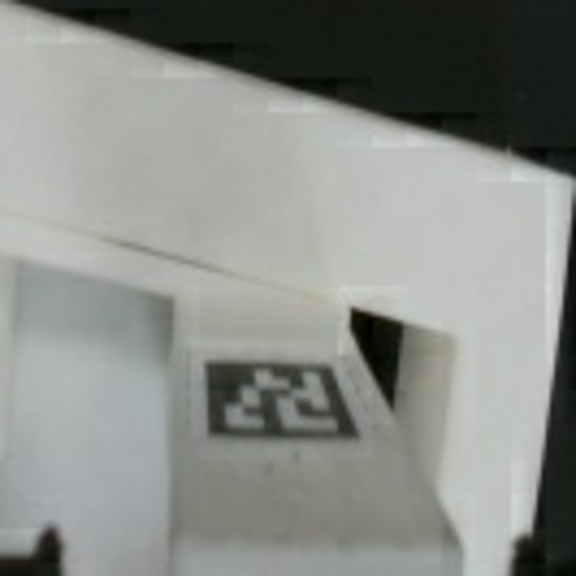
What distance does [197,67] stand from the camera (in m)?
0.118

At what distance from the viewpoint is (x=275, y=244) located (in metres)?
0.124

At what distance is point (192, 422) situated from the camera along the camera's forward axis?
0.089 m

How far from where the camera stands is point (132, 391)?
0.496 feet

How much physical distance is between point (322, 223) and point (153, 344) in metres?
0.047

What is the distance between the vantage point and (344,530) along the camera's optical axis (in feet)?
0.230

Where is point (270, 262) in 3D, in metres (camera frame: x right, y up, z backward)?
(-0.003, 0.003, -0.124)

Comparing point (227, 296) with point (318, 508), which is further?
point (227, 296)

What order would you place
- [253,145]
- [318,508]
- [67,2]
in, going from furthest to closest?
[67,2] > [253,145] > [318,508]

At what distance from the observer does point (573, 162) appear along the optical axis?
0.529ft

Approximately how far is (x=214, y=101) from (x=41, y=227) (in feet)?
0.109

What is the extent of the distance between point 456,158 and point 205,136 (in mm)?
46

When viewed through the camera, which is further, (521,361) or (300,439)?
(521,361)

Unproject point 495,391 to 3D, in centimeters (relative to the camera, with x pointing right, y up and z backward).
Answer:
(3.9, -1.1, -13.2)

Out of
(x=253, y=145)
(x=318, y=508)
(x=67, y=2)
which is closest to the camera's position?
(x=318, y=508)

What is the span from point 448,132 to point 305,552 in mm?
102

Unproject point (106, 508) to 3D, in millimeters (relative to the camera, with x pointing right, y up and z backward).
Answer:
(-41, -28, -154)

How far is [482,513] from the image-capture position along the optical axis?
135 millimetres

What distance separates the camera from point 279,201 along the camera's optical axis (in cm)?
12.3

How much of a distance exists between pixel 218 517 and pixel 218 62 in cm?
8.8

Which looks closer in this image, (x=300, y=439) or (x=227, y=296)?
(x=300, y=439)

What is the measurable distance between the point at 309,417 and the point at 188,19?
73mm

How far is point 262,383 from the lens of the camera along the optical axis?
10.0 cm
